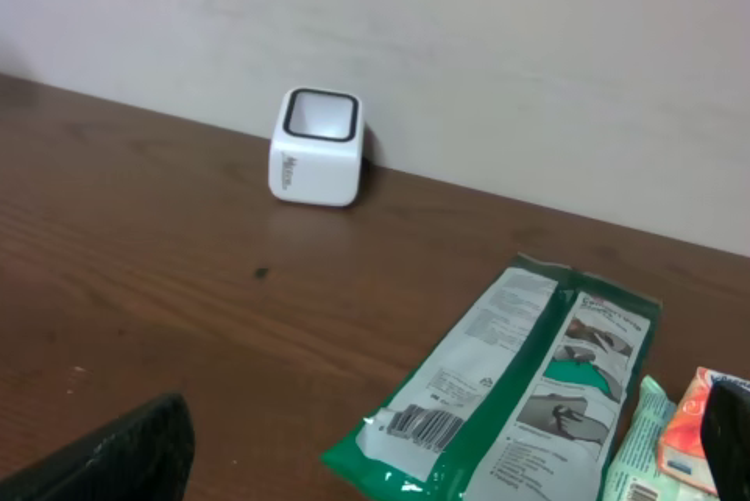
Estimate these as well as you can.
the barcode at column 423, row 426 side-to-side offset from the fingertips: left 9 mm
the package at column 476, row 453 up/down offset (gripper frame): down 138 mm
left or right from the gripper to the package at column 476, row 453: right
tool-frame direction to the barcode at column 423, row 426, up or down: down
